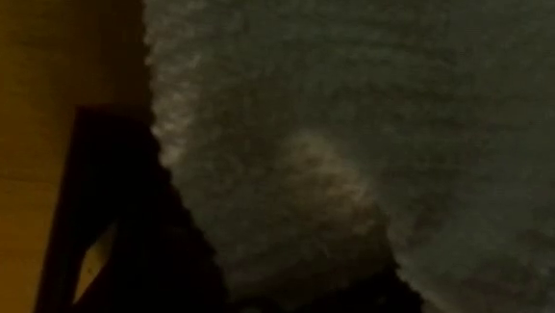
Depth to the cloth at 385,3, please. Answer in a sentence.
I'd say 13.7 cm.

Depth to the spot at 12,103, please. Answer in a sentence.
I'd say 27.2 cm.

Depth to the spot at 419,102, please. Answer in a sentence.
I'd say 13.5 cm.

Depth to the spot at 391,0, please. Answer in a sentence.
I'd say 13.7 cm.

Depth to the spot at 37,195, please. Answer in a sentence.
I'd say 27.7 cm.

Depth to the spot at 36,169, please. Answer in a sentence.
I'd say 27.5 cm.

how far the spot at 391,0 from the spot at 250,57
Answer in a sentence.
It comes to 3.0 cm.

